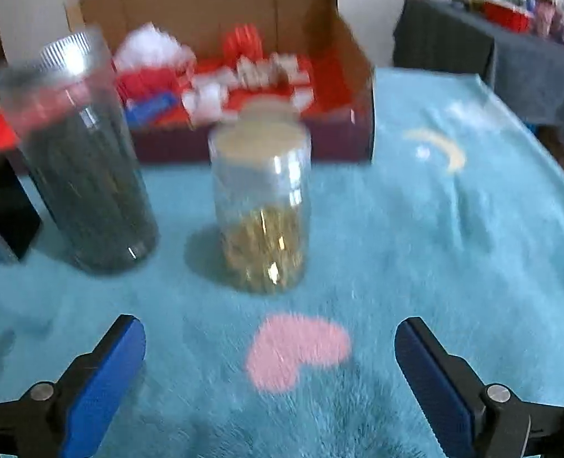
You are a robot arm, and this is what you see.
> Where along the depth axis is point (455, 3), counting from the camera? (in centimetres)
86.8 cm
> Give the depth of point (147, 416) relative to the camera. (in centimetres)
12.5 cm
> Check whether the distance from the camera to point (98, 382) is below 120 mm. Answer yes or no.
yes
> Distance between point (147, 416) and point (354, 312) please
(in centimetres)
10.9 cm
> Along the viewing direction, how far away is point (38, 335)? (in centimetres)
14.9 cm
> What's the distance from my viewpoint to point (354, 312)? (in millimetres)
163 mm
